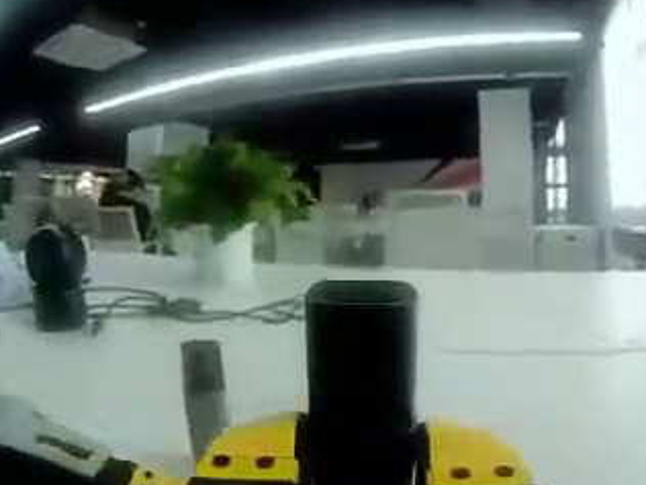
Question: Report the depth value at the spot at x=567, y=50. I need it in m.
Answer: 3.722 m

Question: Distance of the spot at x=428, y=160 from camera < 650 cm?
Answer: yes

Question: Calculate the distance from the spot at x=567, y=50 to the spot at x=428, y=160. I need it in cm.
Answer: 208.2 cm

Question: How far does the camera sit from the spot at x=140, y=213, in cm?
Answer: 324.4 cm

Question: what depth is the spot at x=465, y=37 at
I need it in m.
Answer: 3.531 m

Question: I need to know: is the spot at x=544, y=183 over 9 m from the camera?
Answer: no

